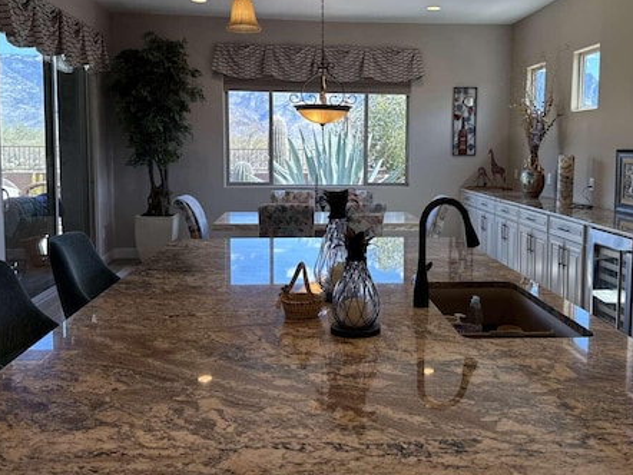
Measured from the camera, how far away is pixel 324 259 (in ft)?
6.62

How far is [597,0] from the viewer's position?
5035mm

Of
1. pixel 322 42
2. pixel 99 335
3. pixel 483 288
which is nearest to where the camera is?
pixel 99 335

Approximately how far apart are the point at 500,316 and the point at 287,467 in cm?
150

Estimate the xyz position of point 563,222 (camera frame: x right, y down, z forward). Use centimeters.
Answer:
(195, -12, 459)

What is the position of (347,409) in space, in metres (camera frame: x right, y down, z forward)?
(0.06, 0.33, 1.17)

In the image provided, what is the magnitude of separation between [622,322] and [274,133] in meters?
4.87

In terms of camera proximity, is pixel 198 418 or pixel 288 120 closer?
pixel 198 418

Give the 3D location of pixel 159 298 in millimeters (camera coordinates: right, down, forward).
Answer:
(-512, 198, 2058)

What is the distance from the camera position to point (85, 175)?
6.76 metres

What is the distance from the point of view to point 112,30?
7.15m

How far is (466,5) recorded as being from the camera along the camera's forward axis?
20.4 feet

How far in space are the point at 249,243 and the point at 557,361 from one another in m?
1.97

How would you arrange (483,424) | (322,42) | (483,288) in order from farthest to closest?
(322,42), (483,288), (483,424)

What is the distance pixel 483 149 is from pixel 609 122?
8.48ft

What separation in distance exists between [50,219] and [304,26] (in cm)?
361

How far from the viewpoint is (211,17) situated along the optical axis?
716 centimetres

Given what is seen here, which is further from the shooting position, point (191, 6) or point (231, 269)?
point (191, 6)

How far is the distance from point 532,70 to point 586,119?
5.29 feet

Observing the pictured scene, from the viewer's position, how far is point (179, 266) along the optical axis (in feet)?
8.45

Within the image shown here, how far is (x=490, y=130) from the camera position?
7.44 m

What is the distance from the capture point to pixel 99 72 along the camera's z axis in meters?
6.88

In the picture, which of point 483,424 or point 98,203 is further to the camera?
point 98,203
